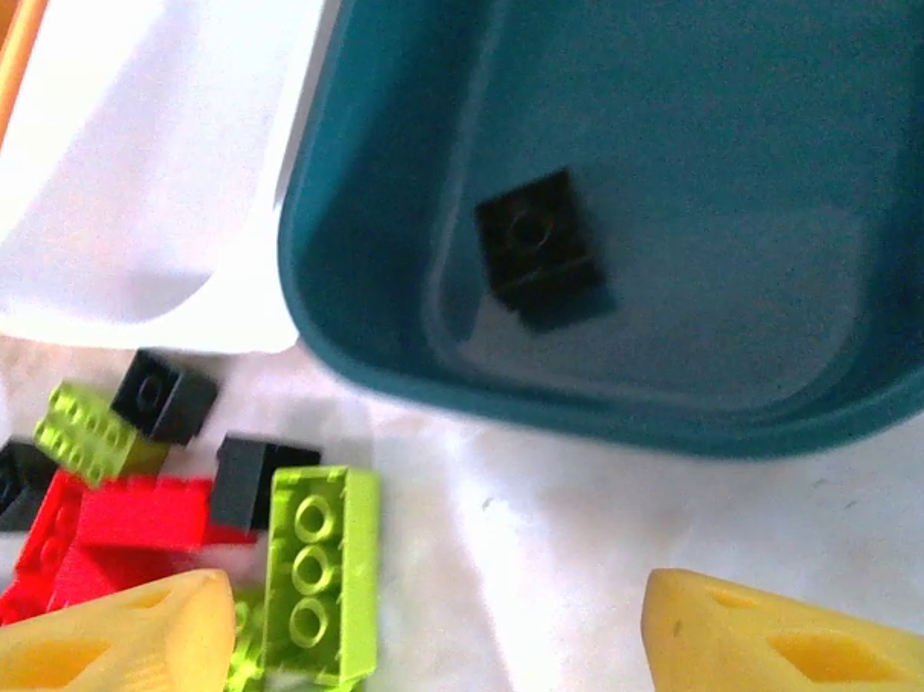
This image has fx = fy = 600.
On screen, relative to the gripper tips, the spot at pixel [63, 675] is lower.
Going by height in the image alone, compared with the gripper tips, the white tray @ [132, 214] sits higher.
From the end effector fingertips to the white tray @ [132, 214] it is 28 cm.
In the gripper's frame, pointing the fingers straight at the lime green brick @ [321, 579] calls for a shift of 4 cm left and 7 cm down.
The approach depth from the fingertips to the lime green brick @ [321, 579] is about 7 cm.
